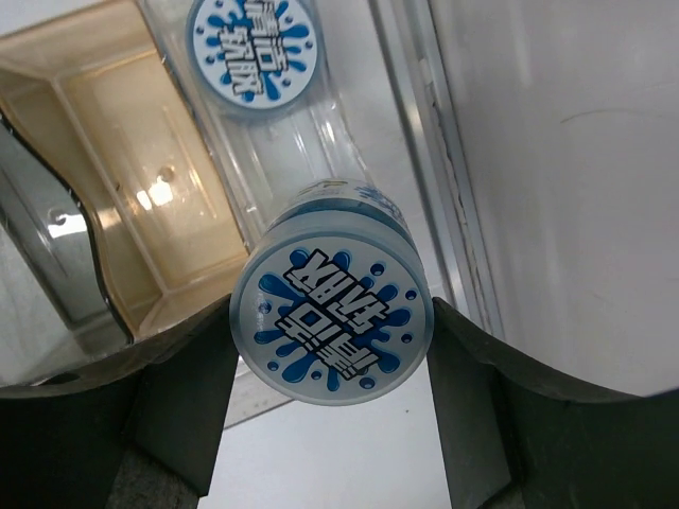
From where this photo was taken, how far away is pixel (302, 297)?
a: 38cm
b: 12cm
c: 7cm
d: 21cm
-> b: 12cm
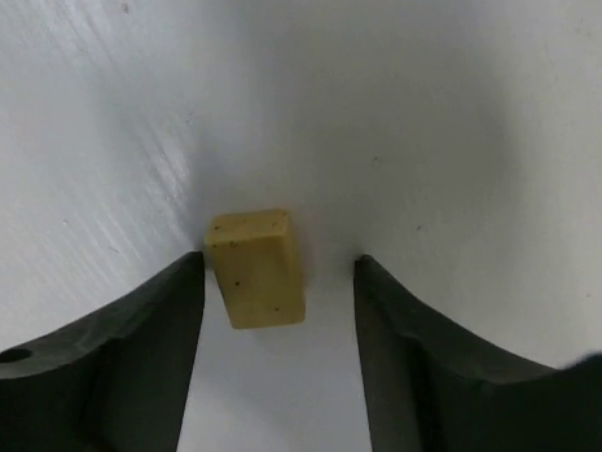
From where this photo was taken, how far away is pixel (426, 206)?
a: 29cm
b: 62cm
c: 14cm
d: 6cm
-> c: 14cm
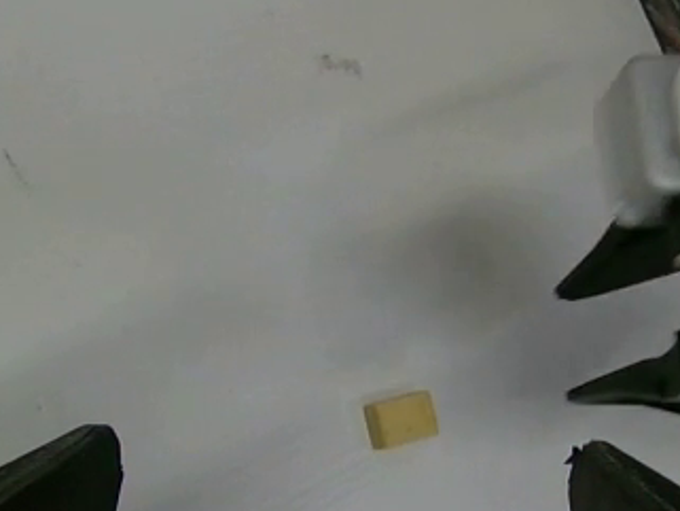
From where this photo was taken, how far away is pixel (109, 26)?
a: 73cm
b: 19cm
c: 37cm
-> c: 37cm
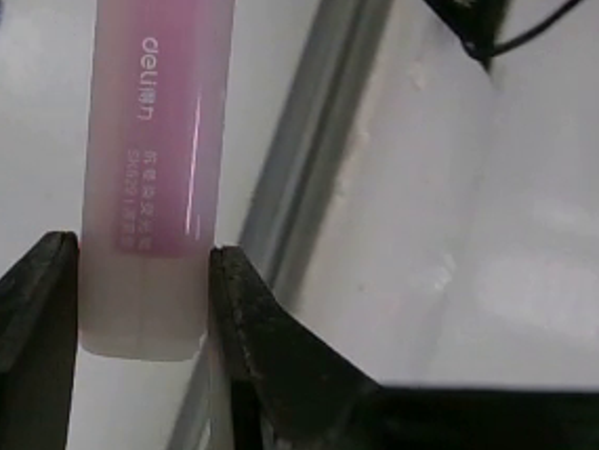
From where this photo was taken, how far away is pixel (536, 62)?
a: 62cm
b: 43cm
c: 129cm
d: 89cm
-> a: 62cm
